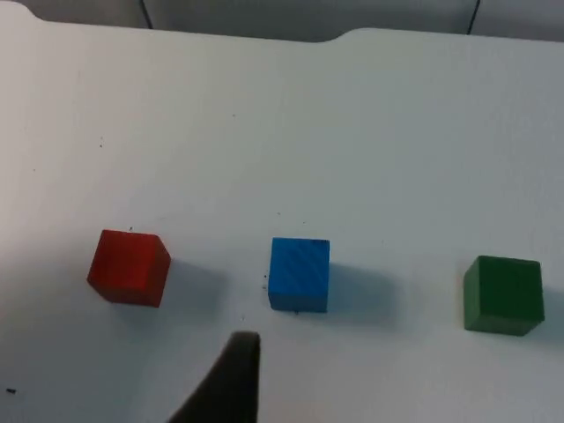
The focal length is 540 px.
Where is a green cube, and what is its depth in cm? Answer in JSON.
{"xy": [502, 295], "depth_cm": 42.3}
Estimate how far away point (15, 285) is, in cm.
50.6
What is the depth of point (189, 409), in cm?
8.3
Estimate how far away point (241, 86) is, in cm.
60.2
